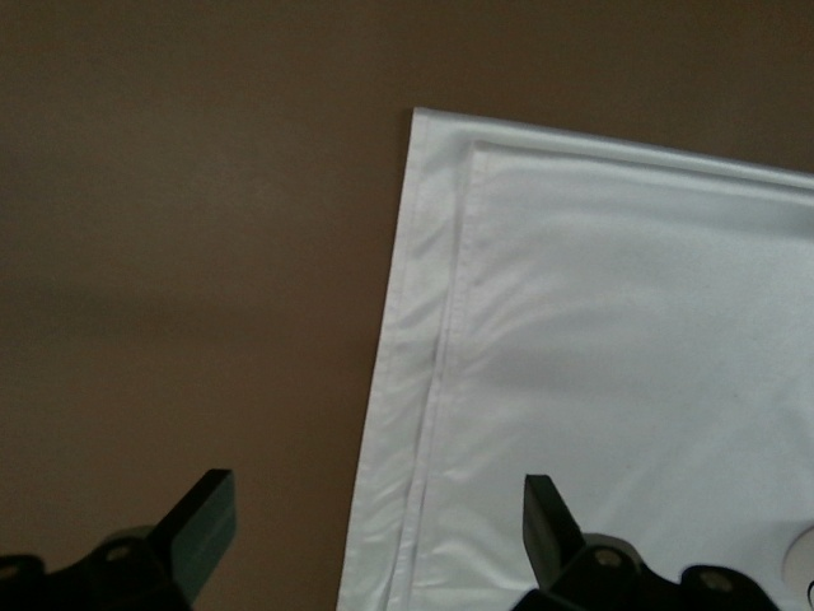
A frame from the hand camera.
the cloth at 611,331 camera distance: 37.0 cm.
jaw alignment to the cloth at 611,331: Right by 16.1 cm and up by 2.8 cm.
